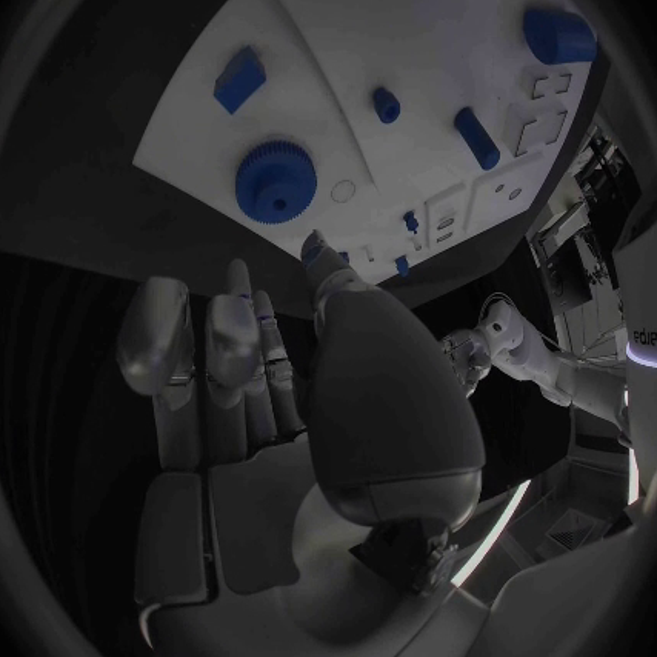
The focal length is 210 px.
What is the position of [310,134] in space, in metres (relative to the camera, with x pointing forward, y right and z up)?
(0.112, -0.011, 0.103)

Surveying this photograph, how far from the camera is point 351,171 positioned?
0.491 feet

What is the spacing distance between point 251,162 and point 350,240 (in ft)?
0.510

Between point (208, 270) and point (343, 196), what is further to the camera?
point (208, 270)

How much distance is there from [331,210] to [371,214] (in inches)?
1.96

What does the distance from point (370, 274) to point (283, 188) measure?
25.9cm

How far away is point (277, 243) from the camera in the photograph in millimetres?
209

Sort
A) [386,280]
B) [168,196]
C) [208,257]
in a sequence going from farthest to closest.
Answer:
[386,280], [208,257], [168,196]

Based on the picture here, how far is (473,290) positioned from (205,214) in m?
1.363

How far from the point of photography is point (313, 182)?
0.135 metres

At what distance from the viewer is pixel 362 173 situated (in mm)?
154

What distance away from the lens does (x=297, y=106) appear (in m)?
0.093

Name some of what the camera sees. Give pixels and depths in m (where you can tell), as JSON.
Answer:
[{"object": "gear", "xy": [274, 182], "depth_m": 0.115}, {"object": "blue block", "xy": [239, 77]}, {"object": "short blue peg", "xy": [385, 102], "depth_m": 0.080}, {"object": "board", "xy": [411, 43]}]

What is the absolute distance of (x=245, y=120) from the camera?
0.090 m

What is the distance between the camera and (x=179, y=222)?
13.6 cm

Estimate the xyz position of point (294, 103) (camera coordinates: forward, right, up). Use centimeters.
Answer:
(9.1, -1.8, 10.5)

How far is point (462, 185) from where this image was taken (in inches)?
7.29

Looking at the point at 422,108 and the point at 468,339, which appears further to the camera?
the point at 468,339
